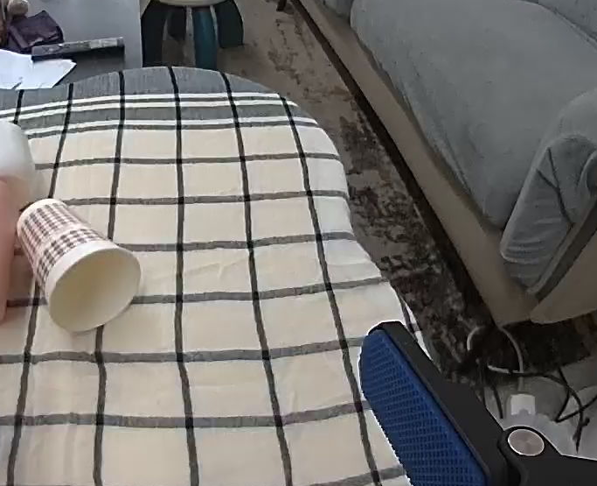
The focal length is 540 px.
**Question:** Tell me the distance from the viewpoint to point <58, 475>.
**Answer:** That's 29.5 centimeters.

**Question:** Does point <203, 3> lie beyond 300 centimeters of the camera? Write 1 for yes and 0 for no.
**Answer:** 0

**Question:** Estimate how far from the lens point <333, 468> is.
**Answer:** 33.4 centimeters, roughly.

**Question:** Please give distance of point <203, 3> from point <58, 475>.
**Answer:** I get 134.5 centimeters.

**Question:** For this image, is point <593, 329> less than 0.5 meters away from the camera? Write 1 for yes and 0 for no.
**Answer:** 0

